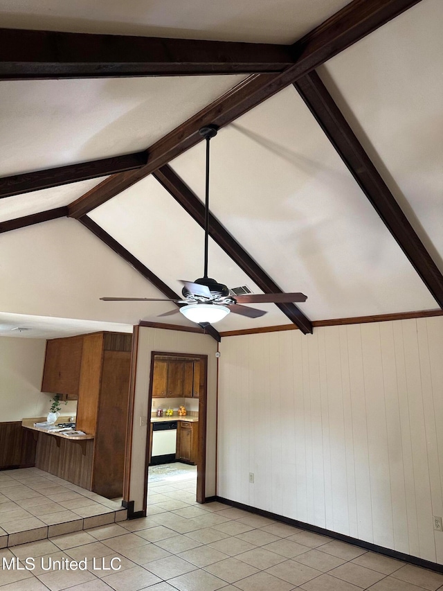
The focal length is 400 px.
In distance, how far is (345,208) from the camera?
3305 millimetres

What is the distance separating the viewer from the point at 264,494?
5.43 meters

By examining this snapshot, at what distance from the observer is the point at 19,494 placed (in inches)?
221

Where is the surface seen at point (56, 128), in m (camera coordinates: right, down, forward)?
(-0.93, -0.94, 2.24)

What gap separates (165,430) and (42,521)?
149 inches

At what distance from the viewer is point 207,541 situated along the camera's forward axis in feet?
14.7

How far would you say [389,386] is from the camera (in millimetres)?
4391

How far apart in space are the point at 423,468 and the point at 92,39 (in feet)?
14.7

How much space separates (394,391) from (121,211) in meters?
3.54

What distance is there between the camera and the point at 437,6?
6.41ft

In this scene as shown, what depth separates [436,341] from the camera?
411 centimetres

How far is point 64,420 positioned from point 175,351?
127 inches

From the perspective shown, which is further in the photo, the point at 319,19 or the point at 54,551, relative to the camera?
the point at 54,551

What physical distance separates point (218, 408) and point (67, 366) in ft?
9.13

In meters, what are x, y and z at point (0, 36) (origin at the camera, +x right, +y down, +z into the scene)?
(-0.73, -0.85, 1.32)

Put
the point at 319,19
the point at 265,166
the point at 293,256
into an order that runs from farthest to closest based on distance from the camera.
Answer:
the point at 293,256
the point at 265,166
the point at 319,19

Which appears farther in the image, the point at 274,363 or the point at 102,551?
the point at 274,363

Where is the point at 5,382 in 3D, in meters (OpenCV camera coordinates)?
(-3.93, 1.59, 7.28)

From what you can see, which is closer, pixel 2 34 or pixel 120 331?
pixel 2 34

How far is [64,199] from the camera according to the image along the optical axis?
4.13 m

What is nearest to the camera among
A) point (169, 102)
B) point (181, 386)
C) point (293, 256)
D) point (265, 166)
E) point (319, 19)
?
point (319, 19)

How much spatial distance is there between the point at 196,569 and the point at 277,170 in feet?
12.2

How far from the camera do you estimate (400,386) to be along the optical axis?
170 inches
